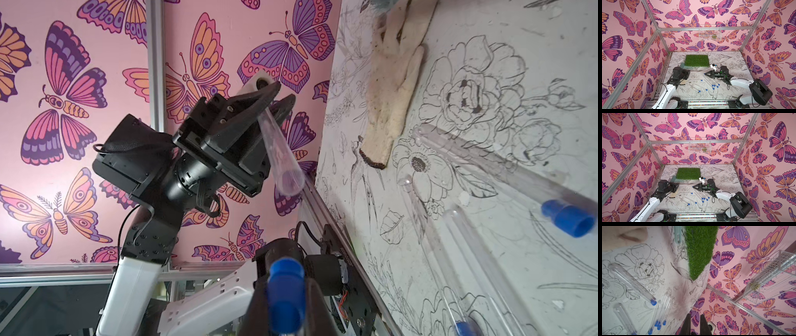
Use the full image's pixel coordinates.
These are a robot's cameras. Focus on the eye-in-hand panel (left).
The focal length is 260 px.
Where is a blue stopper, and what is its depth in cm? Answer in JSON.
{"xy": [286, 301], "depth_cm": 8.2}
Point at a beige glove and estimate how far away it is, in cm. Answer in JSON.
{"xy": [398, 85], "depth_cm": 31.6}
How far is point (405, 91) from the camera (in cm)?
30.5
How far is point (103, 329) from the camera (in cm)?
36.5
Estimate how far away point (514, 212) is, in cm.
19.5
